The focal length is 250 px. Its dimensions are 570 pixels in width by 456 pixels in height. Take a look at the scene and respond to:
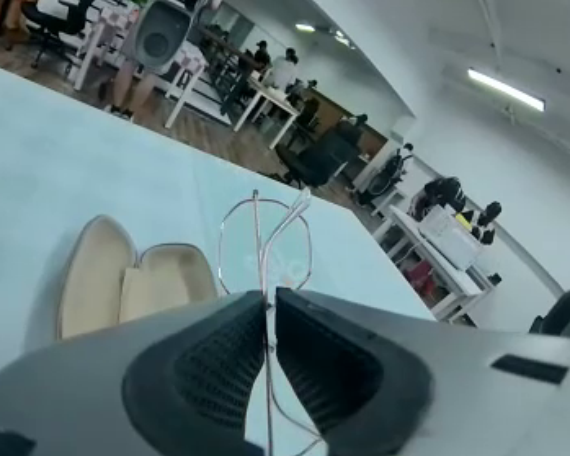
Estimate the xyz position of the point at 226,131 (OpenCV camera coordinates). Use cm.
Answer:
(-76.2, -123.8, 295.2)

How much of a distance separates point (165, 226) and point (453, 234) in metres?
1.916

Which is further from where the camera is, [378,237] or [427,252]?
[378,237]

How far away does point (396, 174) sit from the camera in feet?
13.517

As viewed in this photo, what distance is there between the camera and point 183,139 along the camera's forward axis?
6.773 ft

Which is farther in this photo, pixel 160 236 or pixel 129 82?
pixel 129 82

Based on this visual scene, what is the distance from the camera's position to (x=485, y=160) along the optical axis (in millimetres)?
3569

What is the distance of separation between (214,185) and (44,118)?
34.5 cm

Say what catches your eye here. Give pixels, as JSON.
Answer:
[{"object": "case", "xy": [128, 285]}, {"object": "glasses", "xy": [276, 244]}]

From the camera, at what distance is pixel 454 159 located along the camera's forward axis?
3.980m

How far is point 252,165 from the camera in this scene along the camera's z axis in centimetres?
264.3

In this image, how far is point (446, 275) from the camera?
1542 mm

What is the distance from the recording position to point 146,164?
0.390 meters

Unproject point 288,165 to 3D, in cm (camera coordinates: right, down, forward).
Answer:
(3.5, -57.0, 222.1)

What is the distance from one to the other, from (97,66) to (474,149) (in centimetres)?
584.9

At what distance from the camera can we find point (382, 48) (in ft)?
10.500

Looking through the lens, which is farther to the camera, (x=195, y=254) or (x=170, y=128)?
(x=170, y=128)

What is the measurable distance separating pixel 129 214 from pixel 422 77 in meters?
5.364
